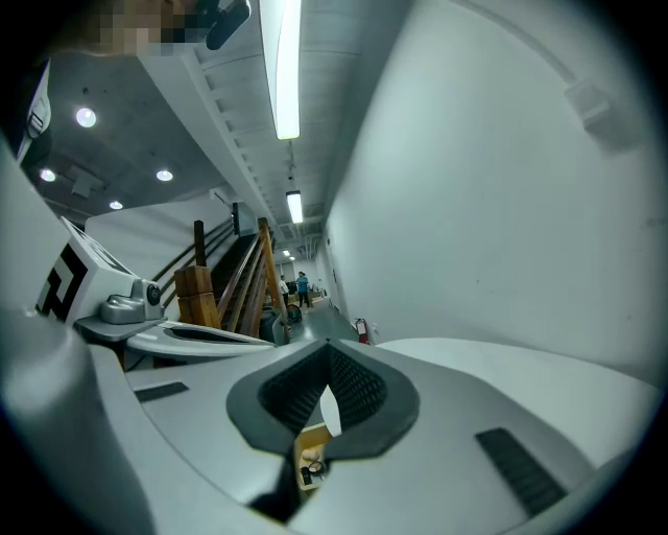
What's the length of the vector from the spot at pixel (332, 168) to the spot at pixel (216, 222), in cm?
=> 323.5 cm
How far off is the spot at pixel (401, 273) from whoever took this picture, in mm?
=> 1016 mm
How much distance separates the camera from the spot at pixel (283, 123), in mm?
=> 889 mm
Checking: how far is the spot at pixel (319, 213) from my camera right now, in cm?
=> 348.3 cm
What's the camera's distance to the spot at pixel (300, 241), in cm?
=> 451.8 cm
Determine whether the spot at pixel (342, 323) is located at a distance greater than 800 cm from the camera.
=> no
